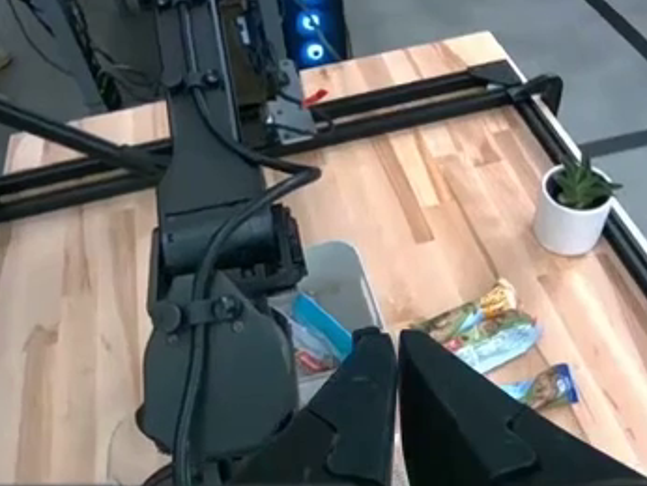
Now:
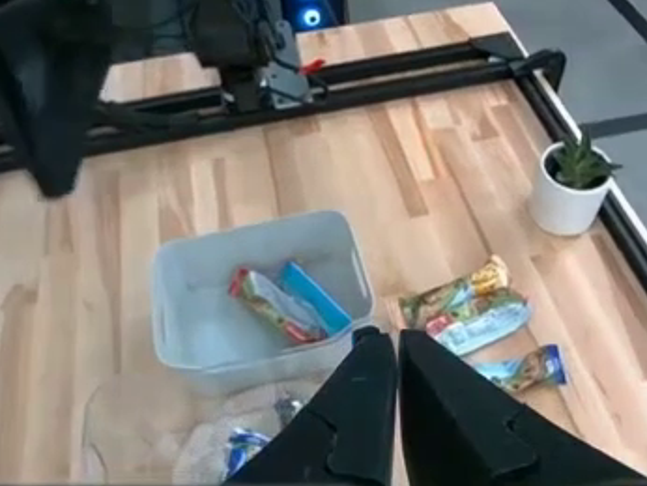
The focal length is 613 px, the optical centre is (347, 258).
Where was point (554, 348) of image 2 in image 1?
[565, 367]
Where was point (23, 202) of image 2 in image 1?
[42, 245]
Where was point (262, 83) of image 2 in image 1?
[268, 120]
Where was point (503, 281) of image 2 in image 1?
[512, 303]
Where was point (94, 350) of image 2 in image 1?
[114, 386]
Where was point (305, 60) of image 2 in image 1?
[309, 95]
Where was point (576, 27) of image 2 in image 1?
[574, 48]
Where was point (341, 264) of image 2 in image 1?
[351, 293]
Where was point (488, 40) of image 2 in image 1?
[486, 68]
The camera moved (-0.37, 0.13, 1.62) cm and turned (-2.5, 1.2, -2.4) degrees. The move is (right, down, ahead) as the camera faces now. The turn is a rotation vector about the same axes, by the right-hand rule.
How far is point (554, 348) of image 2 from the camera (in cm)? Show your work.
Same point in image 1: (565, 367)
Lens distortion: small
Without the rotation = (565, 367) rotated by (2.5, -1.2, 2.4) degrees = (545, 348)
Disparity in x = 545 − 554 = -9 px, too small to triangulate
Estimated depth ≈ 56.6 cm
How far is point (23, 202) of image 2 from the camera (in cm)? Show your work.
Same point in image 1: (42, 245)
Lens distortion: small
Without the rotation = (42, 245) rotated by (2.5, -1.2, 2.4) degrees = (26, 205)
Disparity in x = 26 − 23 = 3 px, too small to triangulate
Estimated depth ≈ 74.0 cm
